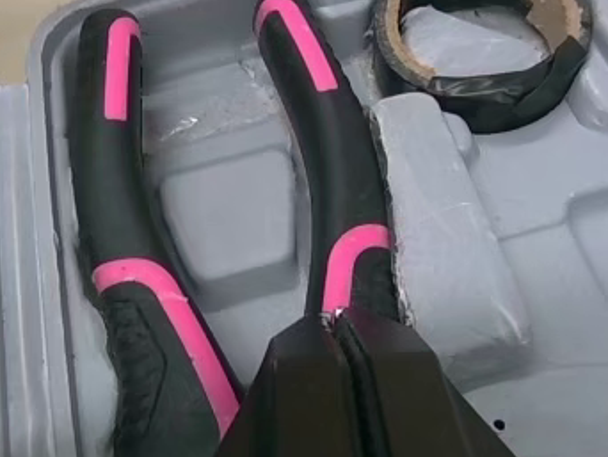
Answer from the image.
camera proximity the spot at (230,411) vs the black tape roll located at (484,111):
the spot at (230,411)
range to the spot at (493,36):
0.151 m
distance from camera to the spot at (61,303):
0.122 m
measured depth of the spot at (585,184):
0.132 m
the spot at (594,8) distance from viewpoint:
0.147 m
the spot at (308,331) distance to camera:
0.095 m
